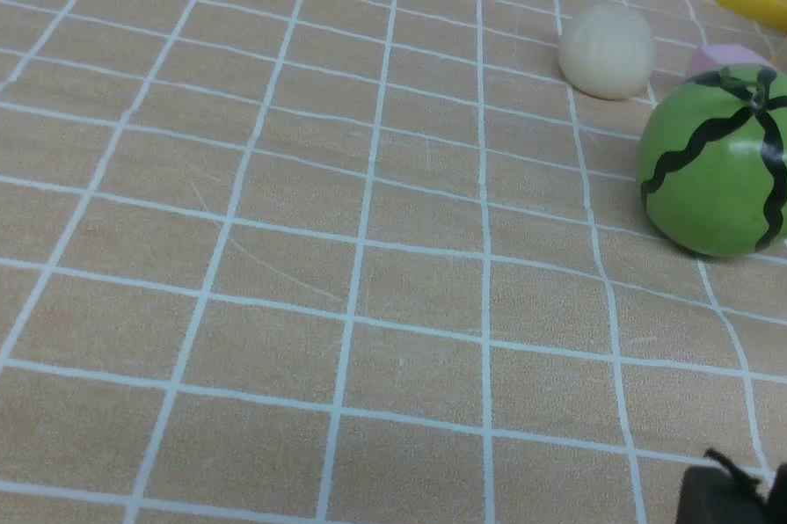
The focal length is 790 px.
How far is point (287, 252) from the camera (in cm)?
28.3
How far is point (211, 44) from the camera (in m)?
0.365
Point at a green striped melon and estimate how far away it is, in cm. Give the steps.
Pixel: (735, 160)
Edges: (735, 66), (735, 255)
Apparent size = 255 - 66 = 189 px
True size ≈ 7.2 cm
Distance from the camera = focal length * true size / apparent size = 790 * 7.2 / 189 = 30.1 cm
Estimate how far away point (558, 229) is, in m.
0.327
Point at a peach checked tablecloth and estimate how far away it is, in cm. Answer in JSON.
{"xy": [228, 352], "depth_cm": 24.8}
